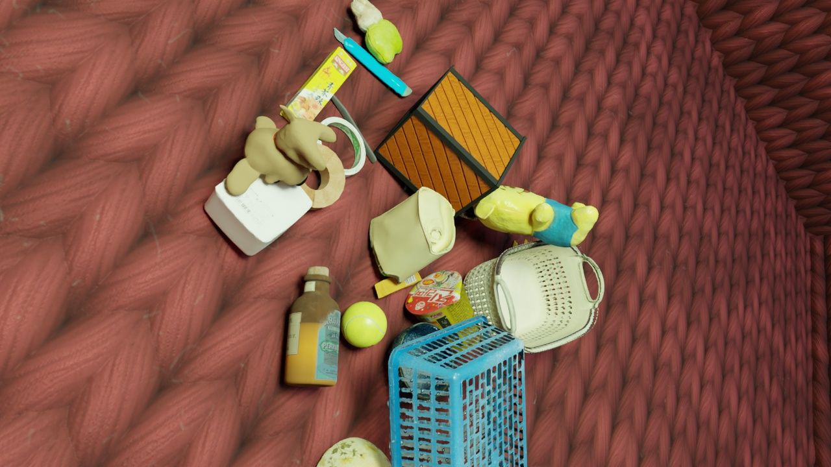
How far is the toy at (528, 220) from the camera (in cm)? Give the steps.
Opposite edges: (479, 202), (591, 229)
Real span ≈ 19.7 cm
Span in pixels = sqrt((591 - 479)^2 + (229 - 202)^2) = 115 px
Focal length ≈ 600 px
Distance from the camera = focal length * real span / span in pixels = 600 * 19.7 / 115 = 102.8 cm
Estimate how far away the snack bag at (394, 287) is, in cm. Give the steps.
Opposite edges: (375, 292), (419, 273)
Real span ≈ 7.6 cm
Span in pixels = sqrt((419 - 375)^2 + (292 - 273)^2) = 48 px
Distance from the camera = focal length * real span / span in pixels = 600 * 7.6 / 48 = 95.0 cm
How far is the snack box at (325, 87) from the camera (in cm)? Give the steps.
Opposite edges: (347, 52), (296, 115)
Real span ≈ 12.3 cm
Span in pixels = sqrt((347 - 296)^2 + (115 - 52)^2) = 81 px
Distance from the camera = focal length * real span / span in pixels = 600 * 12.3 / 81 = 91.1 cm
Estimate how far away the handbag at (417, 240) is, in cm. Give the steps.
Opposite edges: (375, 259), (453, 209)
Real span ≈ 14.3 cm
Span in pixels = sqrt((453 - 375)^2 + (259 - 209)^2) = 93 px
Distance from the camera = focal length * real span / span in pixels = 600 * 14.3 / 93 = 92.3 cm
